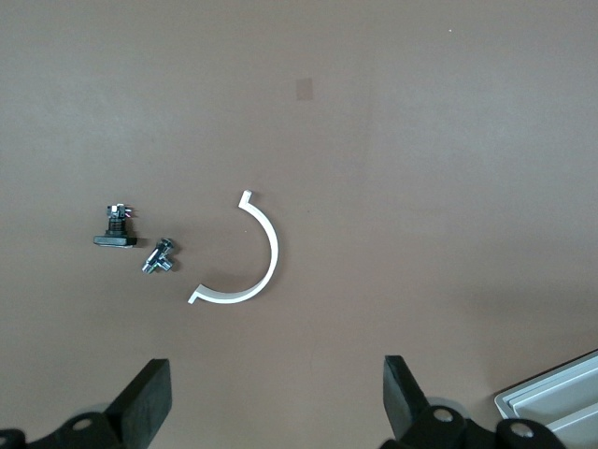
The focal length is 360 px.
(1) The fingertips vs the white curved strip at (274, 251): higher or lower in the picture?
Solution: lower
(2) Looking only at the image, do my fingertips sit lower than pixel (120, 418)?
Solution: no
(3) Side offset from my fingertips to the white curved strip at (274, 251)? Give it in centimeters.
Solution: left by 3.2
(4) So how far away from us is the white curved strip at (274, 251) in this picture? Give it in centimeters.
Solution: 54.2
